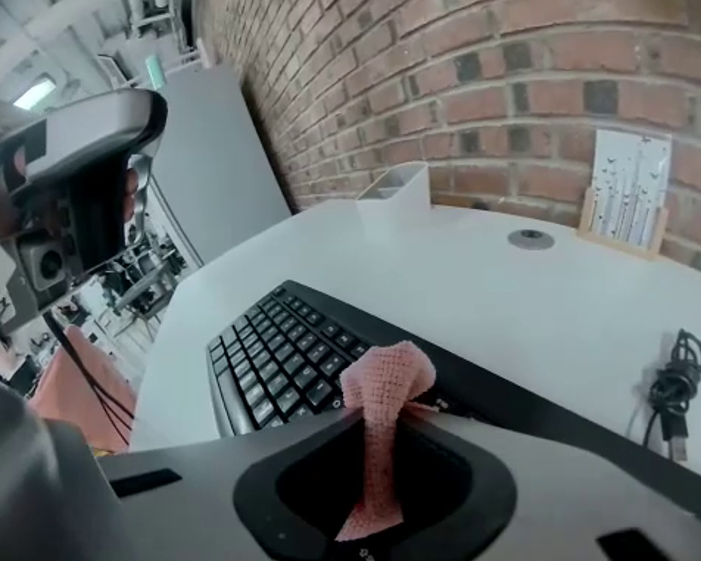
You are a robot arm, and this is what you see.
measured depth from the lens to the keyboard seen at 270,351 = 19.4cm
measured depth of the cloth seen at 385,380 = 9.5cm
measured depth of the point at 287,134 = 84.4cm
